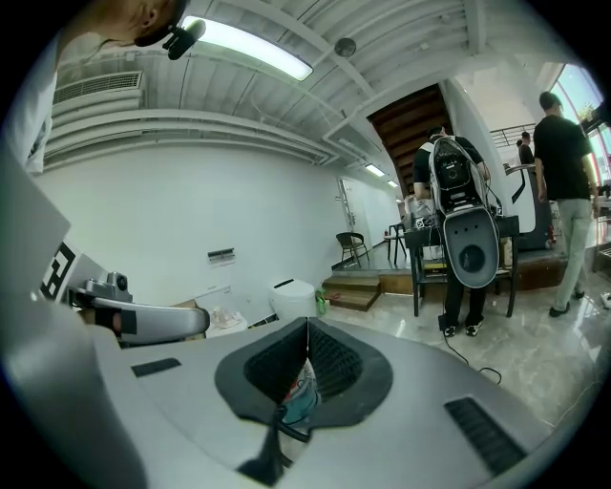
Q: The point at (210, 159) is how far from the camera? Answer in m.
A: 1.48 meters.
Q: Are the camera and the point at (276, 248) separated by more than 1 meter? Return a boolean.
A: True
Q: If you measured straight from the point at (371, 298) to the point at (288, 271) with a ruler, what would you get? Answer in m.
A: 1.20 meters.
Q: What is the depth value of the point at (288, 271)? Answer in m.
A: 2.10 meters.
Q: In this picture, how far from the camera is the point at (243, 314)? Answer in m.
A: 1.59 meters.
Q: Can you estimate how far the point at (214, 223) is from the point at (210, 159)? Answer in m.
A: 0.87 meters.
Q: what depth is the point at (214, 223) at
Answer in m.
A: 1.49 meters.
